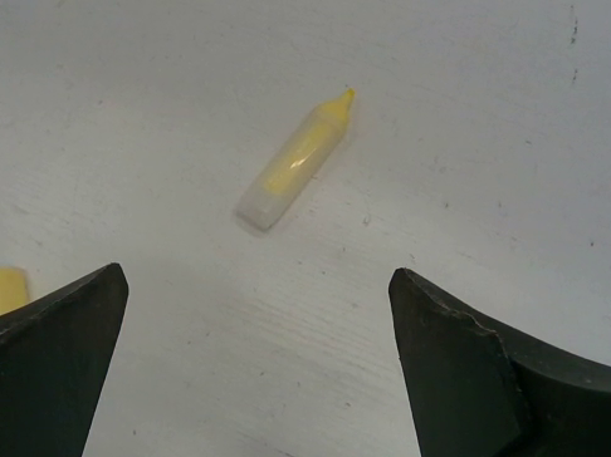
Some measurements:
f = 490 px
[request] Now determine: the uncapped yellow marker at (x=296, y=162) or the surface at (x=553, y=57), which is farther from the camera?
[reply] the surface at (x=553, y=57)
[request] Is it the surface at (x=19, y=145) or the surface at (x=69, y=337) that's closer to the camera?
[reply] the surface at (x=69, y=337)
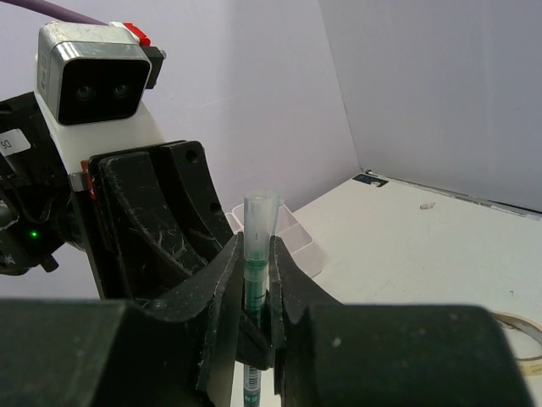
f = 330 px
[request] Now determine: the surface at (x=46, y=139) or the surface at (x=501, y=80), which is farther from the camera?
[reply] the surface at (x=501, y=80)
[request] Is it the surface at (x=188, y=76) or the surface at (x=390, y=252) that's closer to the camera?
[reply] the surface at (x=390, y=252)
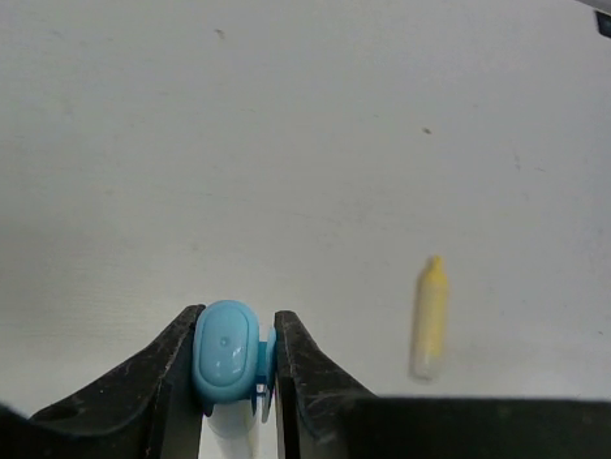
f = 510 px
[request] Now determine: the surface at (x=485, y=20) or the light blue cap at (x=224, y=355), which is farther from the camera?
[reply] the surface at (x=485, y=20)
[request] Is it the yellow-tipped marker at (x=427, y=317) or the surface at (x=106, y=103) that's closer to the camera?
[reply] the surface at (x=106, y=103)
